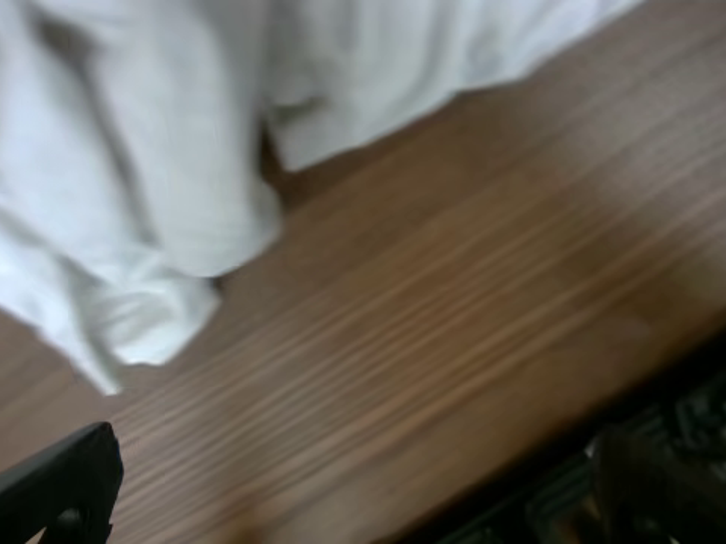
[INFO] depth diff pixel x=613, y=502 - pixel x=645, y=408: -290mm.
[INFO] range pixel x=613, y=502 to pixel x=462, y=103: 203mm.
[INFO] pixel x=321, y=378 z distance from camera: 296mm.
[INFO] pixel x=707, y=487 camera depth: 68mm.
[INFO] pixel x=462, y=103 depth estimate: 246mm.
